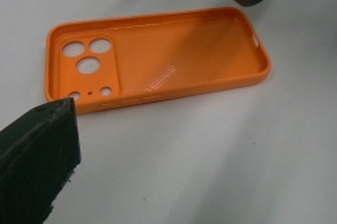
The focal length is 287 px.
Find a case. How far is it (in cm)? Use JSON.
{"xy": [157, 57], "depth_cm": 21.6}
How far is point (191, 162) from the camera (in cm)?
17.2
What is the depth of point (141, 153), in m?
0.173
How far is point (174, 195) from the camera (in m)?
0.161
